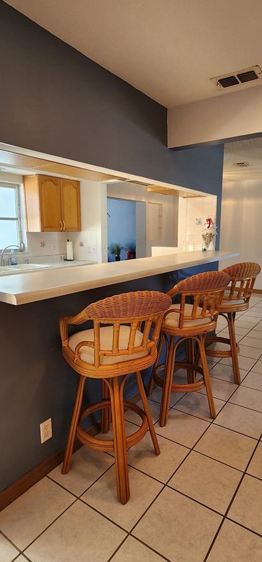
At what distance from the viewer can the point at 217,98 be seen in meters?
2.44

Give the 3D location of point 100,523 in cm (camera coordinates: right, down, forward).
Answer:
(-14, 113, 147)

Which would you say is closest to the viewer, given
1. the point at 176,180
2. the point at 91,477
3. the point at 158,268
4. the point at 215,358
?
the point at 91,477

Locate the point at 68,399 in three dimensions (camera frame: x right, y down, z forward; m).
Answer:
(-0.37, 0.71, 1.89)

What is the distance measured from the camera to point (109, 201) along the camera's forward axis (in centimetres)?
786

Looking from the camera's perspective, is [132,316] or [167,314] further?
[167,314]

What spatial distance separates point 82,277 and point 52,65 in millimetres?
1111

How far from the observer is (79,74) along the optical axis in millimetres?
1822

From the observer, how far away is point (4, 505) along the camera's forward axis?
1.57m

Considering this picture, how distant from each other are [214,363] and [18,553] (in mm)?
2377

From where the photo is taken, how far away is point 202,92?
93.4 inches

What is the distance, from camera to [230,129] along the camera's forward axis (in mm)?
2394

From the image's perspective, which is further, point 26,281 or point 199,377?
point 199,377

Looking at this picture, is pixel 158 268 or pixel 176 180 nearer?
pixel 158 268

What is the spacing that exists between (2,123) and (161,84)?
4.35 feet

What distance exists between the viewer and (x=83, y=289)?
1557mm

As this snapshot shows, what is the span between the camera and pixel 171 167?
9.18 ft

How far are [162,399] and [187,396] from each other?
1.66 ft

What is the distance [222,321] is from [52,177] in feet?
10.6

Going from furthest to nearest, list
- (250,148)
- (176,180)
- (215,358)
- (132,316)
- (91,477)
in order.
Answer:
(250,148) > (215,358) > (176,180) > (91,477) > (132,316)

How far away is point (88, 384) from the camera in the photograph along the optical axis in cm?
206

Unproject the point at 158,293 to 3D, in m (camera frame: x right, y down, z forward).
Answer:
(0.13, 0.06, 1.46)

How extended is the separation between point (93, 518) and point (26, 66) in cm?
217
